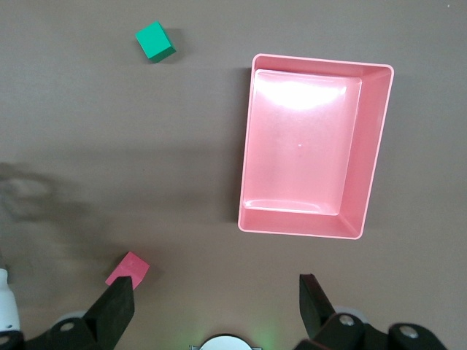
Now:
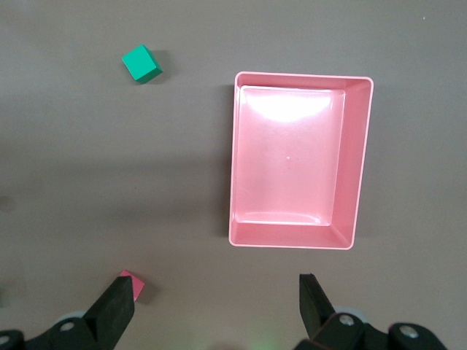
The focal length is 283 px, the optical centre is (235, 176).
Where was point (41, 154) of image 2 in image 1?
[49, 132]
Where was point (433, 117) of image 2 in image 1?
[450, 109]
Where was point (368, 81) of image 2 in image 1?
[389, 69]
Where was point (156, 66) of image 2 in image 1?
[170, 45]
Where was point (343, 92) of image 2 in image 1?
[359, 81]
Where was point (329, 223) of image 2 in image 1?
[337, 213]
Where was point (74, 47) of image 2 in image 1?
[86, 21]
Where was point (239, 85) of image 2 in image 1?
[255, 68]
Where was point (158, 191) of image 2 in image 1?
[167, 174]
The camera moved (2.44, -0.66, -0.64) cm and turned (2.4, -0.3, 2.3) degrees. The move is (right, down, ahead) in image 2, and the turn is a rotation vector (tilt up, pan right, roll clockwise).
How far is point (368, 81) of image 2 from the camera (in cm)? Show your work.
In image 1: (389, 69)
Lens distortion: small
With the camera's turn undone = (389, 69) rotated by (-2.4, 0.3, -2.3) degrees = (384, 76)
Disparity in x = 384 − 368 = 16 px
Pixels from centre = 384 − 235 = 149 px
Depth = (focal length × move right − pixels from centre × move ahead) / disparity = (283 × 2.44 − 149 × (-0.64)) / 16 = (690.52 − (-95.36)) / 16 = 785.88 / 16 = 49.1 cm
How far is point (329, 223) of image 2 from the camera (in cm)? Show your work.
In image 1: (337, 213)
Lens distortion: small
With the camera's turn undone = (337, 213) rotated by (-2.4, 0.3, -2.3) degrees = (341, 221)
Disparity in x = 341 − 329 = 12 px
Pixels from centre = 341 − 235 = 106 px
Depth = (focal length × move right − pixels from centre × move ahead) / disparity = (283 × 2.44 − 106 × (-0.64)) / 12 = (690.52 − (-67.84)) / 12 = 758.36 / 12 = 63.2 cm
